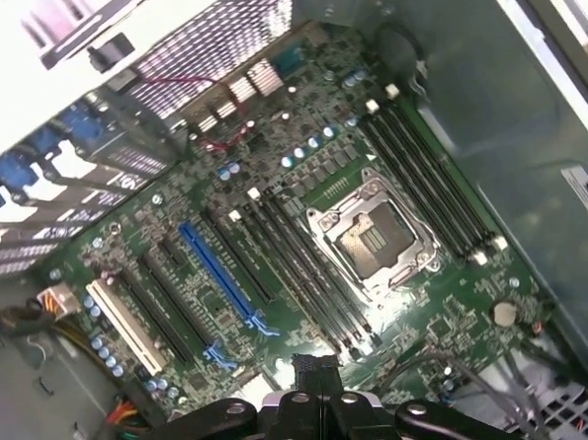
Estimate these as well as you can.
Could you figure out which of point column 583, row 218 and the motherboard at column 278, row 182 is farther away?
the motherboard at column 278, row 182
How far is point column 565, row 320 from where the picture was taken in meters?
0.327 meters
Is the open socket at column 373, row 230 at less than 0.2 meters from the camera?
no
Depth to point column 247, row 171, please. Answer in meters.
0.320 meters
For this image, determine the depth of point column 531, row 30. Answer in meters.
0.173 meters
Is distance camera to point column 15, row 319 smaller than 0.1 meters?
no
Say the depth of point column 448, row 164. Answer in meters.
0.325 meters
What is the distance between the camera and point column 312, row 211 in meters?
0.322 meters
